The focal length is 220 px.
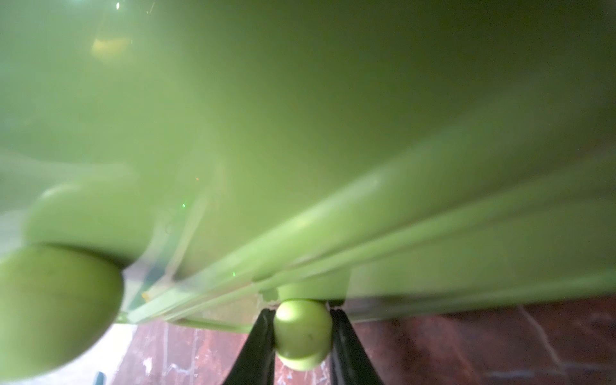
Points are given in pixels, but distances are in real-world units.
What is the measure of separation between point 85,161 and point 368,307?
9.5 cm

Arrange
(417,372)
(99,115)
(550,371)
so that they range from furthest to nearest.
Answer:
(417,372)
(550,371)
(99,115)

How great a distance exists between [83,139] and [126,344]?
0.725m

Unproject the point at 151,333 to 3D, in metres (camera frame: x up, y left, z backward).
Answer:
(-0.230, 0.264, -0.382)

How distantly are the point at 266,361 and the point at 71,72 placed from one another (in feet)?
0.266

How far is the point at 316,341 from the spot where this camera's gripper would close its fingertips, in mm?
21

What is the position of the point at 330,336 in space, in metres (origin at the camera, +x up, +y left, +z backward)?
(-0.049, -0.011, -0.080)

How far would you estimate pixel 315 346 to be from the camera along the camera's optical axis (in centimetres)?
7.5

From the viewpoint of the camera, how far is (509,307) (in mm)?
74

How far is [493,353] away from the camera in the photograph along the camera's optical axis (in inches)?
2.86

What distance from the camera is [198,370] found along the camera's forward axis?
212 millimetres

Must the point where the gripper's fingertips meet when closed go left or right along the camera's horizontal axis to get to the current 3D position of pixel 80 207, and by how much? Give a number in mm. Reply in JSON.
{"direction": "left", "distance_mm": 48}

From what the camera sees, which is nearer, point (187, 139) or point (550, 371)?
point (187, 139)

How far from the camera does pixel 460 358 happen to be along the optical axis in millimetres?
78

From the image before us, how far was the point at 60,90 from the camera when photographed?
0.032 m

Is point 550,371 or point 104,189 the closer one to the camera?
point 104,189

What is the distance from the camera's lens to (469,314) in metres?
0.081

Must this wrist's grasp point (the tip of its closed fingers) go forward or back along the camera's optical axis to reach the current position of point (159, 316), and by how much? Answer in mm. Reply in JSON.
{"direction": "forward", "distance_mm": 23}

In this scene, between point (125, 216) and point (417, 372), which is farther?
point (417, 372)

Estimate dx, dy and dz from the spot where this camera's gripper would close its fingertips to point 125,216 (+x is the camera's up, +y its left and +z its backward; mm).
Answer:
(46, 40, 47)

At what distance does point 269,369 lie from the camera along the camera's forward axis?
0.264ft

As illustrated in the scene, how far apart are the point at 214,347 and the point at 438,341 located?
20.1 centimetres

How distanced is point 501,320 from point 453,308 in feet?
0.055

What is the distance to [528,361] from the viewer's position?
67 millimetres

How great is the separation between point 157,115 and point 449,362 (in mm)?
114

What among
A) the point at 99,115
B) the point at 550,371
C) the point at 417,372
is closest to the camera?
the point at 99,115

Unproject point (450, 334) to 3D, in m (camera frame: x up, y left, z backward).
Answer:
(-0.050, -0.058, -0.083)
